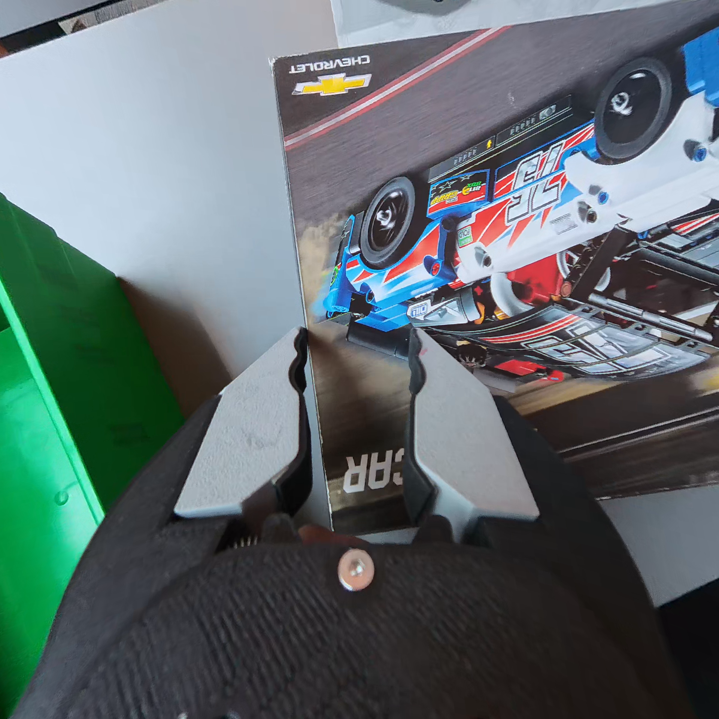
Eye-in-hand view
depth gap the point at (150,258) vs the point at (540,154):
6.6 cm
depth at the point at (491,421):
8.3 cm
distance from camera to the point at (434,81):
17.2 cm
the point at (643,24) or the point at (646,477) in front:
the point at (646,477)
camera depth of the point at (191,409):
21.8 cm
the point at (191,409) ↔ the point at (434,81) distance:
25.9 cm
